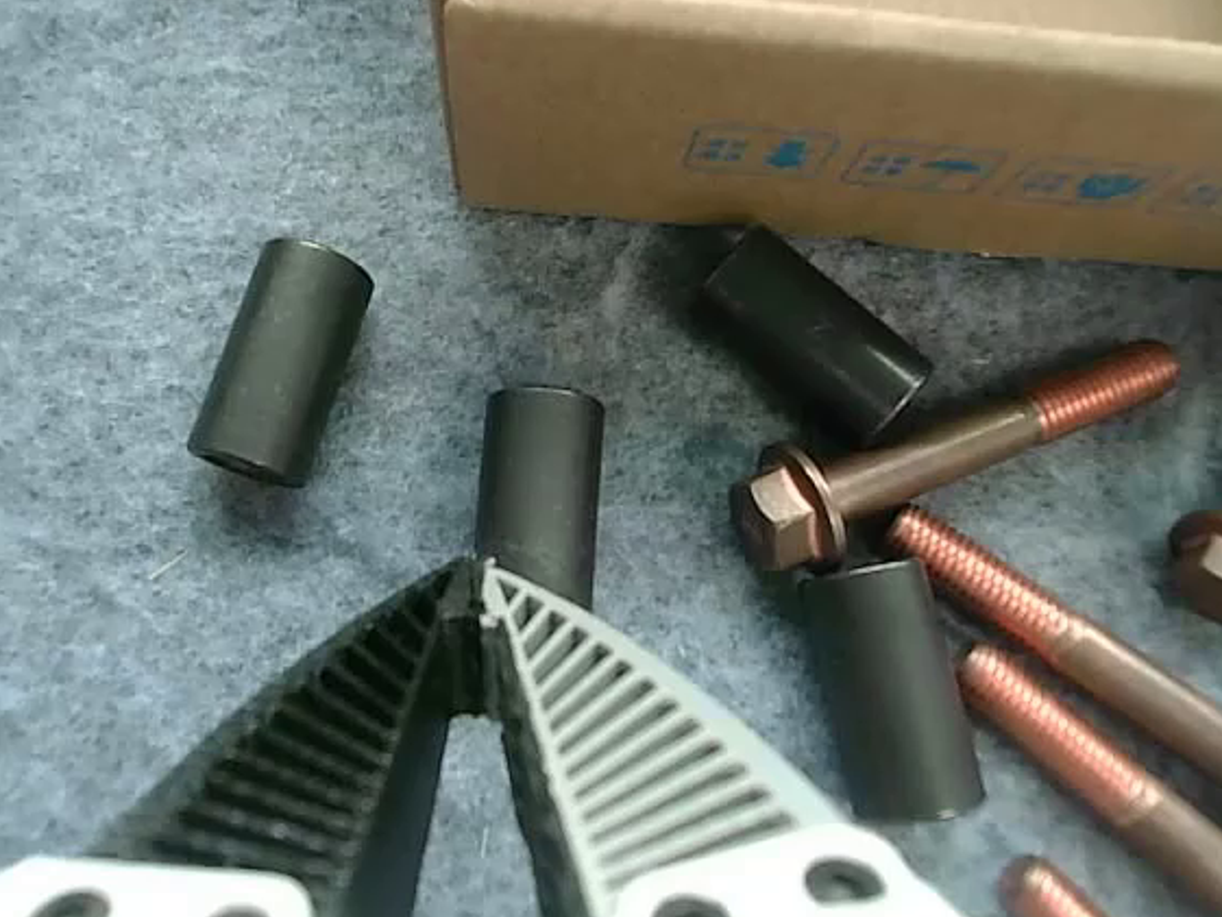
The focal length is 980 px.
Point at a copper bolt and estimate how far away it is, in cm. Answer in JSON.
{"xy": [793, 506], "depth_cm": 13.9}
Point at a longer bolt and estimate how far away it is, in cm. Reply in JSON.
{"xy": [974, 576], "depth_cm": 14.4}
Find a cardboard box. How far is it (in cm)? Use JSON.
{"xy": [1007, 86], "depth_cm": 11.9}
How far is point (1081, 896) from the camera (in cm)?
13.6
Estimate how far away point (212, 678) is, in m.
0.145
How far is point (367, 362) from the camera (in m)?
0.156
